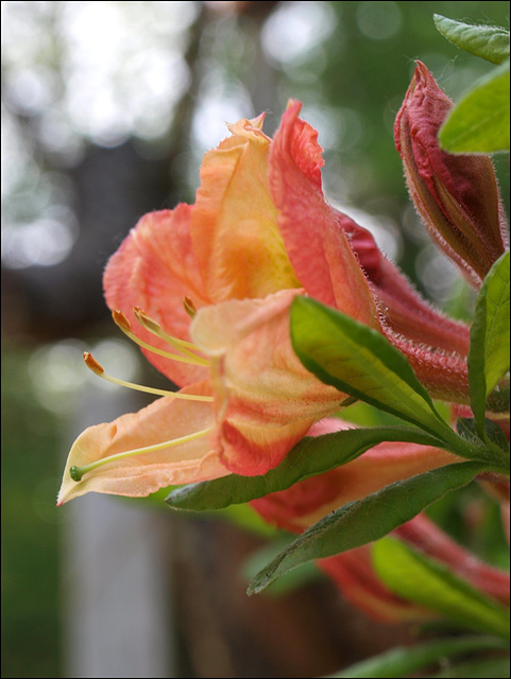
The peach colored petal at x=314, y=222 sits 4.9 inches from the camera.
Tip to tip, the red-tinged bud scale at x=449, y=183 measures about 1.1 inches.
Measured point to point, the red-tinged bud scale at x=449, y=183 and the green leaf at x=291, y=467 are 1.6 inches apart.
